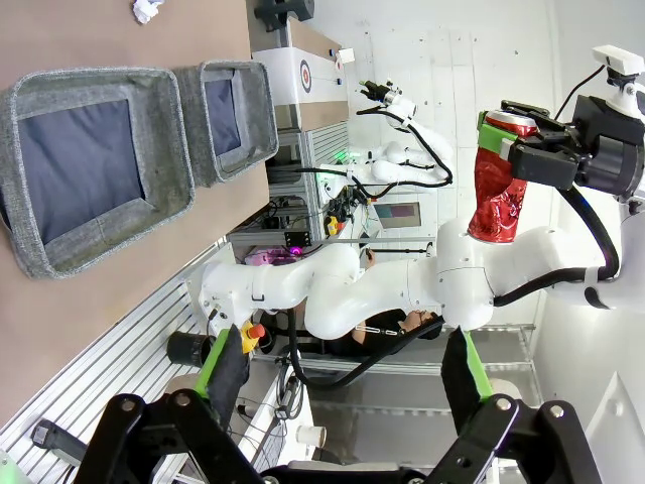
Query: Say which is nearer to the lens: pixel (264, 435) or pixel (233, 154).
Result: Pixel (233, 154)
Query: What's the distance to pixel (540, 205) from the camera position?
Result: 2641 mm
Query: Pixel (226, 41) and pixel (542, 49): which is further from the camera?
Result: Pixel (542, 49)
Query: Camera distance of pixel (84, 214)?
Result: 449 mm
